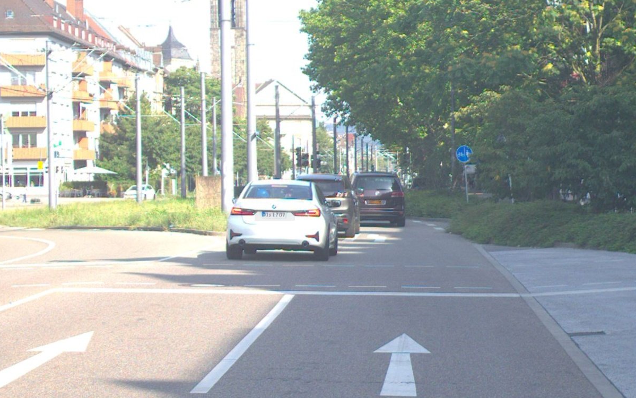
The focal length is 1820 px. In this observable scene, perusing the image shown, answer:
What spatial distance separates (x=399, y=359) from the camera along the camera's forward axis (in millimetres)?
15072

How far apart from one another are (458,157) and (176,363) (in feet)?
177

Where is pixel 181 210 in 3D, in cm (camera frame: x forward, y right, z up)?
(5605, -419, -34)

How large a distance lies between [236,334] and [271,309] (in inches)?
112

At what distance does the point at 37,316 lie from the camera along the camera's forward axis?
1884cm

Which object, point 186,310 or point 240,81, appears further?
point 240,81

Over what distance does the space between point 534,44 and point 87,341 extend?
52372 mm

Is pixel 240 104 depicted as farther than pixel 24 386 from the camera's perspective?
Yes

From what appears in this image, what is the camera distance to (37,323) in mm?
18239

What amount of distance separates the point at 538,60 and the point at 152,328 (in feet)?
158

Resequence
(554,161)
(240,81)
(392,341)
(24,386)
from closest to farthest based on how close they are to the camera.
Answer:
1. (24,386)
2. (392,341)
3. (554,161)
4. (240,81)

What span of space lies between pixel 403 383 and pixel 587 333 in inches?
182

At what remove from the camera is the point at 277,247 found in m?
32.4

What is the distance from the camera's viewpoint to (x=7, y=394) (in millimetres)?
12601

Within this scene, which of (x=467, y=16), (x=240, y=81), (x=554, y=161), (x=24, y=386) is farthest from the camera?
(x=467, y=16)

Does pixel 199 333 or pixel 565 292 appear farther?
pixel 565 292

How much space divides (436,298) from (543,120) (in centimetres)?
2370

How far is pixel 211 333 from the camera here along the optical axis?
17.3 metres

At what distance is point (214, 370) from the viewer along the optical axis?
14291mm

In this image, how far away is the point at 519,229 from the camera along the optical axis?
40325mm

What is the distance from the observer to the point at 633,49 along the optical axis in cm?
7468

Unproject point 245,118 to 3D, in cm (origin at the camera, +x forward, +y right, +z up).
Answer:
(4894, -196, 216)

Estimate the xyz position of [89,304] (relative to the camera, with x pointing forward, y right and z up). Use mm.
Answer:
(20519, -2564, -1172)
